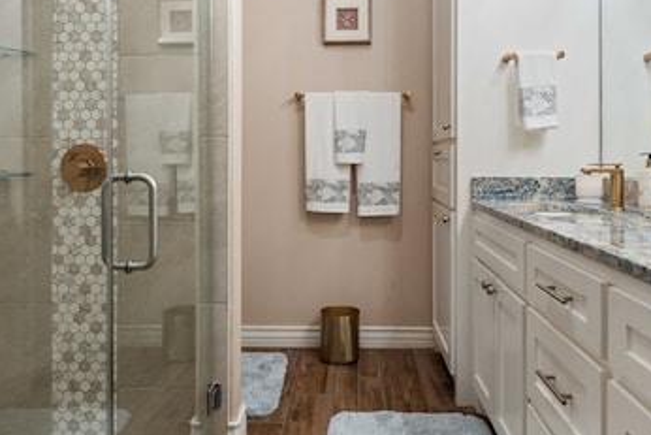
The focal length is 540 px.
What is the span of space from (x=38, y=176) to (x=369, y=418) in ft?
4.71

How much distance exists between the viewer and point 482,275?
6.64ft

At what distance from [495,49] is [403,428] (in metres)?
1.51

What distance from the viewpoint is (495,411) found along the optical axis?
187 centimetres

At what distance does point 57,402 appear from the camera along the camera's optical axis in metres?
1.67

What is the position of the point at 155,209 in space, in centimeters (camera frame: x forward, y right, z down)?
(144, -44, -3)

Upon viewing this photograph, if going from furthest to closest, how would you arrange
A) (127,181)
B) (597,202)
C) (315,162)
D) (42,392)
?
(315,162) > (597,202) > (42,392) > (127,181)

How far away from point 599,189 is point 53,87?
1935mm

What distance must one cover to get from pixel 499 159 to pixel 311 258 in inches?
46.7

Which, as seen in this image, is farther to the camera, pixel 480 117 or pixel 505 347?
pixel 480 117

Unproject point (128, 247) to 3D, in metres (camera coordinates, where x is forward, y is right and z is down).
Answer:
(1.46, -0.52, 0.07)

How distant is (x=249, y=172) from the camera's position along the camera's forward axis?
9.55ft

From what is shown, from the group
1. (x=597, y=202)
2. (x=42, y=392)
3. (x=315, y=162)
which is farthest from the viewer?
(x=315, y=162)

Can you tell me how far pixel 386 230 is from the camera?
2905 millimetres

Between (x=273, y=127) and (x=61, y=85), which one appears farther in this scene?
(x=273, y=127)

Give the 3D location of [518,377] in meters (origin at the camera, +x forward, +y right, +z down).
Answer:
(1.61, 0.56, 0.46)

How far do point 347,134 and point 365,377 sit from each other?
1.17 metres

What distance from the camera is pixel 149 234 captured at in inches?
56.4

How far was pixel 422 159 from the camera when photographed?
2.86 m

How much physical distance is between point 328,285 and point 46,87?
5.85 ft

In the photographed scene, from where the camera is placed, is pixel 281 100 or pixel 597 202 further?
pixel 281 100

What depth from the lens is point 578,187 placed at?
2.09 m

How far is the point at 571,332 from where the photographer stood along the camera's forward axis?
1218mm
